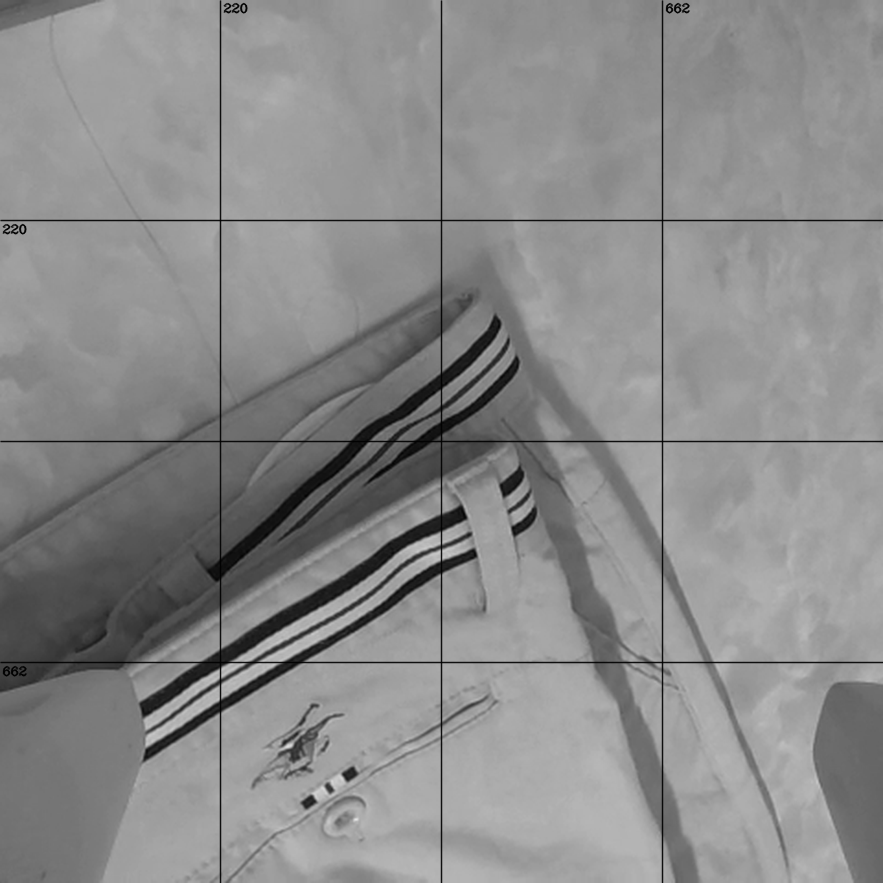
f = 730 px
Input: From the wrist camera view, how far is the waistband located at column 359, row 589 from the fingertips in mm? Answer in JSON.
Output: {"result_mm": 103}
